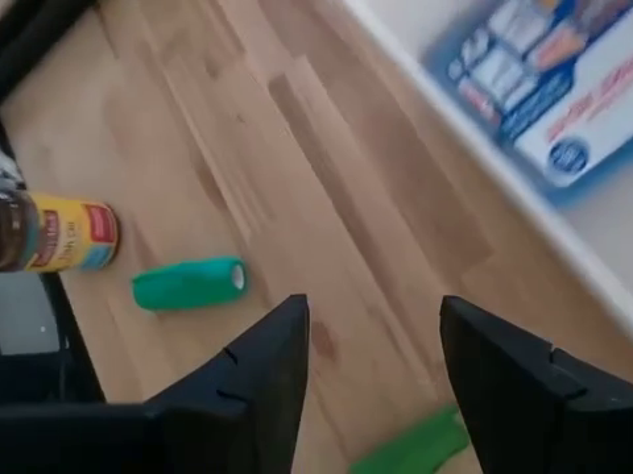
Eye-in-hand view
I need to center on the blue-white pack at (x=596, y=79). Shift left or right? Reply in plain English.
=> Going by the photo, right.
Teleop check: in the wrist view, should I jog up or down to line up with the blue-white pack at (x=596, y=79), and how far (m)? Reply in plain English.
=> You need 0.056 m up.
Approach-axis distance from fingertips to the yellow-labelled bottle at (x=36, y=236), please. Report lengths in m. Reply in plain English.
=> About 0.245 m.
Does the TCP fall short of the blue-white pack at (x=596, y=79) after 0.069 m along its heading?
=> Yes.
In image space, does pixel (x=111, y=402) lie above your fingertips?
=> No.
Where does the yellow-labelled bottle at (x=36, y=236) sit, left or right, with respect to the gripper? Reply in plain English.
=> I'd say left.
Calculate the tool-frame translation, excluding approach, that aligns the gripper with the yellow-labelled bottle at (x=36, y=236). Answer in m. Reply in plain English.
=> The gripper should go 0.272 m left and 0.069 m down.
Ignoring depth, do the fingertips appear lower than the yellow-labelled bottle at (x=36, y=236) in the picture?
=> Yes.
